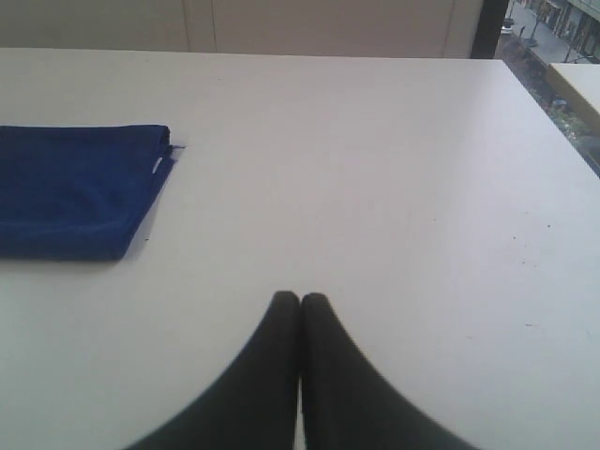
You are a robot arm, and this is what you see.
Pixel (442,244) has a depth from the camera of 36 cm.
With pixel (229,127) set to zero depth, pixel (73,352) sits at -23 cm.
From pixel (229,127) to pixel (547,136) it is 35 cm.
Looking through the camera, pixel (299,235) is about 37 cm away.
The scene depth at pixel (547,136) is 50 cm.
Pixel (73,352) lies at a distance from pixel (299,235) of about 18 cm.
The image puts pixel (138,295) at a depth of 32 cm.
